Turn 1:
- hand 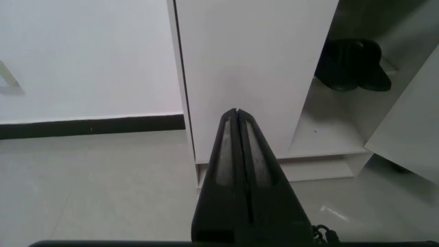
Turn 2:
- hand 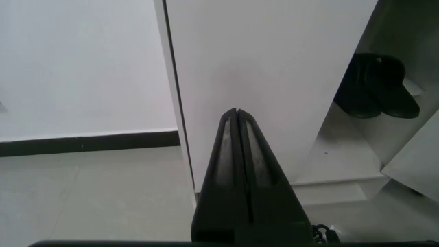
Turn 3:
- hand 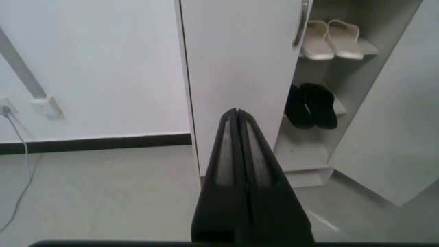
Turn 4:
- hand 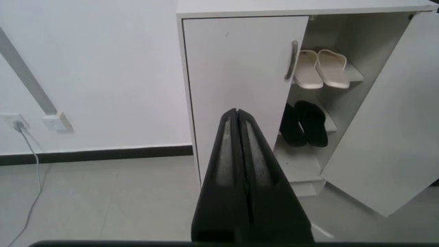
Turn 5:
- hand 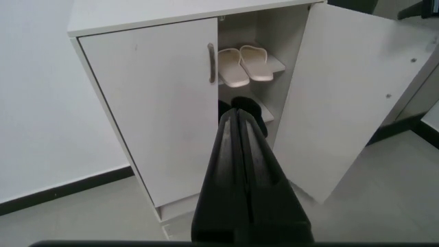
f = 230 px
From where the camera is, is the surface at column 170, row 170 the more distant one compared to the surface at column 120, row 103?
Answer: yes
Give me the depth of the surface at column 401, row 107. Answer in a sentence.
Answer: The distance between the lens and the surface at column 401, row 107 is 1.009 metres.
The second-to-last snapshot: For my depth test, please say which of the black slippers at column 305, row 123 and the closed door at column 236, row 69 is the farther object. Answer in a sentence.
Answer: Between the closed door at column 236, row 69 and the black slippers at column 305, row 123, the one that lies farther from the camera is the black slippers.
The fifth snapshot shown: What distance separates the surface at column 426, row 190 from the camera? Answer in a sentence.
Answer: From the lens, the surface at column 426, row 190 is about 0.989 metres away.
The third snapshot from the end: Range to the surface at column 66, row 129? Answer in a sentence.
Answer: Looking through the camera, the surface at column 66, row 129 is about 0.918 metres away.
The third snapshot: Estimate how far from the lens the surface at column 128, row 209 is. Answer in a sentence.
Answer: The camera sees the surface at column 128, row 209 at a depth of 0.824 metres.
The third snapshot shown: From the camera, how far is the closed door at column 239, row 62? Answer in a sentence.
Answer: The closed door at column 239, row 62 sits 0.474 metres from the camera.
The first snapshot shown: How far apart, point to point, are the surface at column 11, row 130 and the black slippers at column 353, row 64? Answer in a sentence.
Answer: A string stretched from the surface at column 11, row 130 to the black slippers at column 353, row 64 would measure 1.050 metres.
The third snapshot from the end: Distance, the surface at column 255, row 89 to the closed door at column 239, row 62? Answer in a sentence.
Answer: As the crow flies, the surface at column 255, row 89 to the closed door at column 239, row 62 is 0.082 metres.
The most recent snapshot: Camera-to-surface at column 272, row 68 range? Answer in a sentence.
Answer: The surface at column 272, row 68 lies at roughly 0.642 metres from the camera.
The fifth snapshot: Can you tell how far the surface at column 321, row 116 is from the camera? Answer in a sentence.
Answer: Along the camera's viewing axis, the surface at column 321, row 116 is 0.643 metres out.
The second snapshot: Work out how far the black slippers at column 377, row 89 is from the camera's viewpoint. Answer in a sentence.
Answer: The camera is separated from the black slippers at column 377, row 89 by 0.422 metres.
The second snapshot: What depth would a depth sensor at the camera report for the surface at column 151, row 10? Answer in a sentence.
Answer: The distance between the lens and the surface at column 151, row 10 is 0.484 metres.
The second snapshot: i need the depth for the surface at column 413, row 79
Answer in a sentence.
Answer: From the lens, the surface at column 413, row 79 is about 0.459 metres away.
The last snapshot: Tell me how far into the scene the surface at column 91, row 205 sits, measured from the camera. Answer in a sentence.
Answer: The camera sees the surface at column 91, row 205 at a depth of 0.908 metres.
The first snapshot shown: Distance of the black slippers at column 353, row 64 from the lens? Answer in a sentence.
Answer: The camera is separated from the black slippers at column 353, row 64 by 0.498 metres.
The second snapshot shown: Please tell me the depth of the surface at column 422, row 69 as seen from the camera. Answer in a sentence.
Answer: Looking through the camera, the surface at column 422, row 69 is about 0.439 metres away.
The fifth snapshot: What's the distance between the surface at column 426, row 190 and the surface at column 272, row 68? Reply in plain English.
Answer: Straight-line distance, the surface at column 426, row 190 to the surface at column 272, row 68: 0.949 metres.
